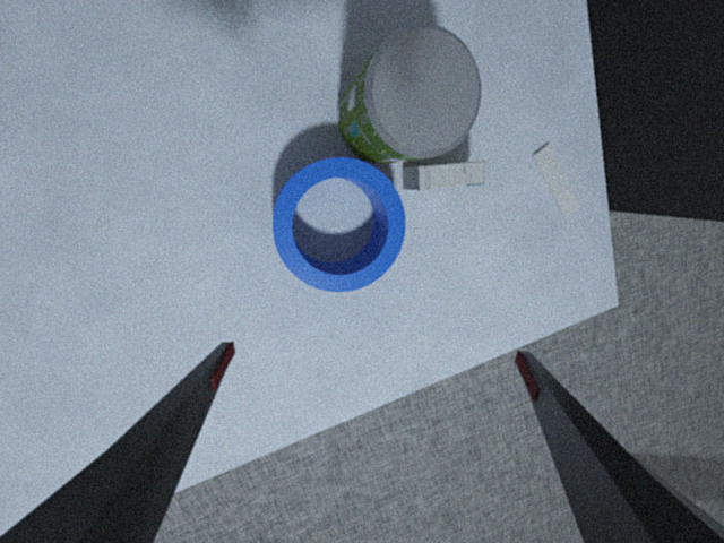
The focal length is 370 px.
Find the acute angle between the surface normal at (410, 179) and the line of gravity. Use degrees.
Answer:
90 degrees
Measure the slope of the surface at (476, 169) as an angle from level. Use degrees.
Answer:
0 degrees
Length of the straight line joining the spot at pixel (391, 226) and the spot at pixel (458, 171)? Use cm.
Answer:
7.2 centimetres
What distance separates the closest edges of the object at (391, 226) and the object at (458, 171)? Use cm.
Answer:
1.9 centimetres
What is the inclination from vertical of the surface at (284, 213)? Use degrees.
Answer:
90 degrees
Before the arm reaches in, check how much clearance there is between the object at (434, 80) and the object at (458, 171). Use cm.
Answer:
0.8 centimetres
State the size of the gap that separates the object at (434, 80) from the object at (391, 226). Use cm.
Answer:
0.6 centimetres
